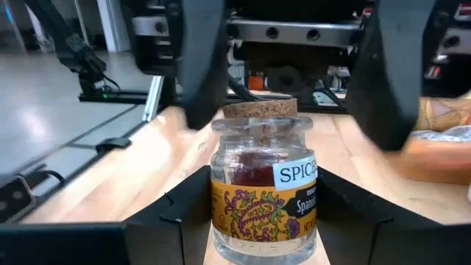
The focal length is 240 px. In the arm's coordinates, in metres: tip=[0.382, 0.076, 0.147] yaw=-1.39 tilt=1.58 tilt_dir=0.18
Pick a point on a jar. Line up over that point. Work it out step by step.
Jar: pixel (263, 164)
Going straight down, the gripper lands: below the picture
Gap right in the picture: about -0.001 m
Gap up in the picture: about -0.024 m, ignoring height (the point only appears above the landing spot because of the viewpoint)
Picture right, in the arm's axes = (cos(yaw), sin(yaw)) = (cos(-1.39), sin(-1.39)) = (0.180, -0.984)
Picture up, in the arm's axes = (-sin(yaw), cos(yaw)) = (0.984, 0.180)
Move = gap right * picture right + gap up * picture up = -0.001 * (0.180, -0.984) + (-0.024) * (0.984, 0.180) = (-0.024, -0.003) m
Target = tip + move = (0.382, 0.076) + (-0.024, -0.003) = (0.358, 0.073) m
Length of the move = sqrt((-0.024)^2 + (-0.003)^2) = 0.024 m
Lined up before moving (within 0.02 m)? 0.024 >= 0.02, so no
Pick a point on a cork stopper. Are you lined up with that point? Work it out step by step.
Cork stopper: pixel (272, 109)
Going straight down, the gripper lands: below the picture
Gap right in the picture: about 0.003 m
Gap up in the picture: about -0.012 m, ignoring height (the point only appears above the landing spot because of the viewpoint)
Picture right, in the arm's axes = (cos(yaw), sin(yaw)) = (cos(-1.39), sin(-1.39)) = (0.180, -0.984)
Picture up, in the arm's axes = (-sin(yaw), cos(yaw)) = (0.984, 0.180)
Move = gap right * picture right + gap up * picture up = 0.003 * (0.180, -0.984) + (-0.012) * (0.984, 0.180) = (-0.011, -0.005) m
Target = tip + move = (0.382, 0.076) + (-0.011, -0.005) = (0.371, 0.071) m
Length of the move = sqrt((-0.011)^2 + (-0.005)^2) = 0.012 m
Lined up (within 0.02 m)? 0.012 < 0.02, so yes
